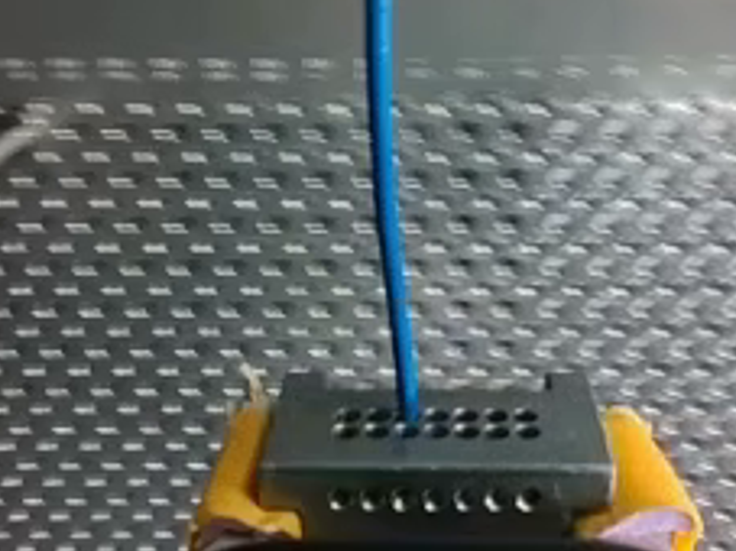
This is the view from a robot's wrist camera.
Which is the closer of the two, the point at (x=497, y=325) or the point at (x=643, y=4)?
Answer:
the point at (x=643, y=4)
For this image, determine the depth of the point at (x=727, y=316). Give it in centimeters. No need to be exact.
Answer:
42 cm
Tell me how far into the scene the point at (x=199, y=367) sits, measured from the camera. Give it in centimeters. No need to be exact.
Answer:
44 cm
